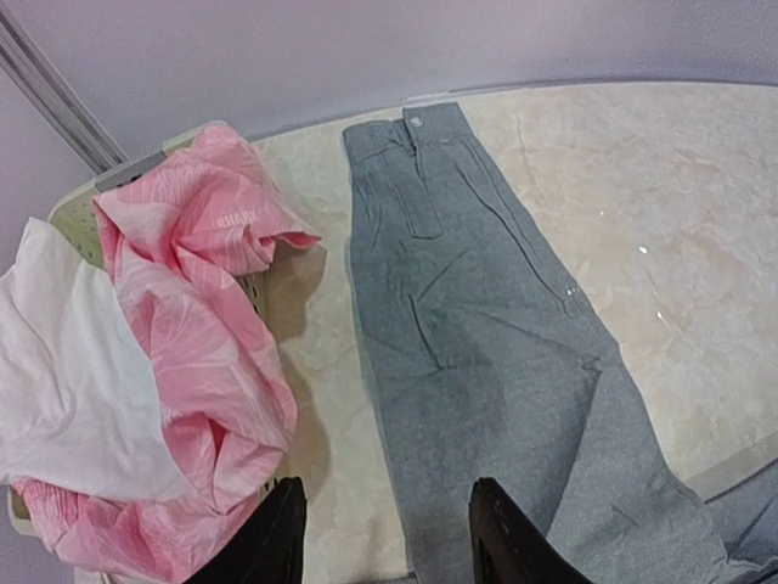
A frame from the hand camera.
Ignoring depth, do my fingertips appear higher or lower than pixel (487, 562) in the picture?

In the picture, the fingertips appear higher than pixel (487, 562).

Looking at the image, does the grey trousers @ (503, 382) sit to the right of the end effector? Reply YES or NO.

YES.

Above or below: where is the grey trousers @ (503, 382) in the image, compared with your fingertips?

In the image, the grey trousers @ (503, 382) is above the fingertips.

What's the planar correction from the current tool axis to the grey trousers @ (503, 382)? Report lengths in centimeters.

Move the gripper 7.3 cm to the right and 7.1 cm down.

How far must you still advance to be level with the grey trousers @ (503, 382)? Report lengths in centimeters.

It's 13.6 cm.

